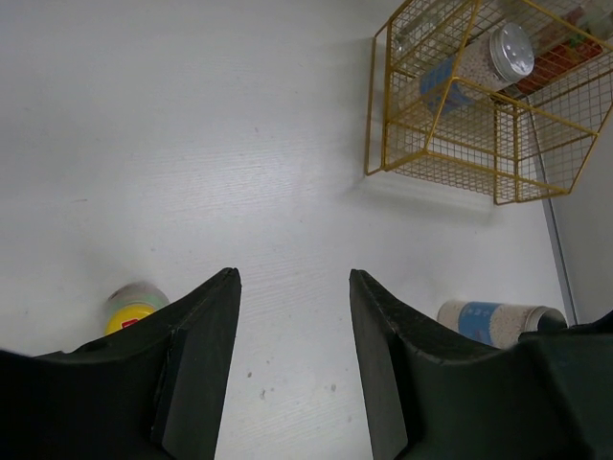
Can you tell how far the spot at pixel (64,191) is from the camera? 36.0 centimetres
Camera-to-spot at pixel (140,93) range? 39.8 centimetres
Estimate how far the spot at pixel (579,307) lies from the spot at pixel (64,191) in the physical scene. 83.2 centimetres
Of the two, the spot at pixel (192,60) and the spot at pixel (373,205), which one is farther back? the spot at pixel (373,205)
